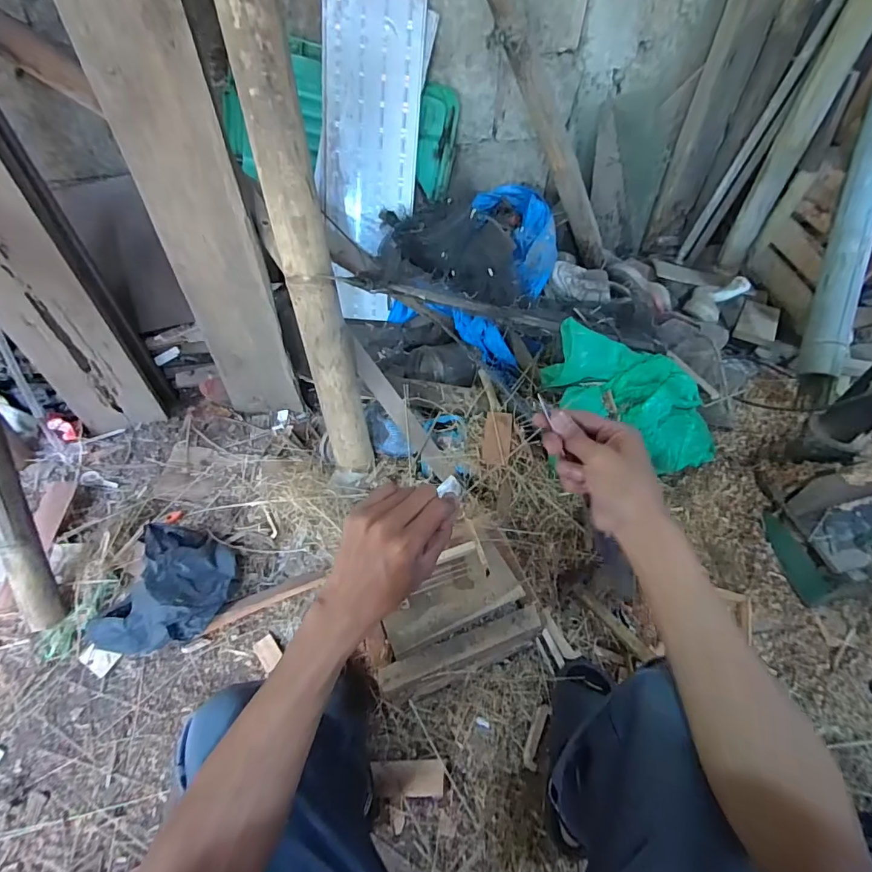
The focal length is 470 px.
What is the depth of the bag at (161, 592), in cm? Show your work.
Endpoints: (203, 531), (130, 655)
Physical size ≈ 26.4 cm
Size in the image = √((203 − 130)² + (655 − 531)²) = 144 px
Distance = focal length × physical size / size in the image = 470 × 26.4 / 144 = 86.2 cm
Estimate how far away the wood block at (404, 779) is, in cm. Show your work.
Endpoints: (373, 779), (444, 779)
Physical size ≈ 11.1 cm
Size in the image = 444 − 373 = 71 px
Distance = focal length × physical size / size in the image = 470 × 11.1 / 71 = 73.5 cm
